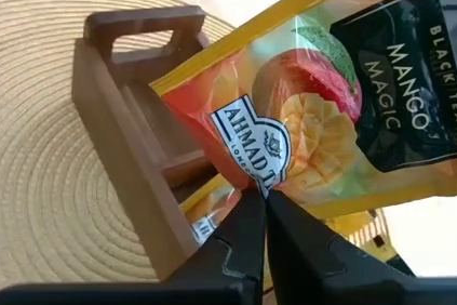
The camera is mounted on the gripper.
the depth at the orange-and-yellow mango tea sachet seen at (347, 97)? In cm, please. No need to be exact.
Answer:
11 cm from the camera.
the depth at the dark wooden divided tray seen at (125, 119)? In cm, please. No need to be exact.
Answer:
17 cm from the camera.
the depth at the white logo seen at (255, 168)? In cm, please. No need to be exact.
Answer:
11 cm from the camera.
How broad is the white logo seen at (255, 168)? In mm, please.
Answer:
19 mm wide.
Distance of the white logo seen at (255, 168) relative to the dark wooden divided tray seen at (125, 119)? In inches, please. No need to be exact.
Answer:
That's roughly 3 in.
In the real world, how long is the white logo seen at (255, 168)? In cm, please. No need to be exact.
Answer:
Around 3 cm, longest side.
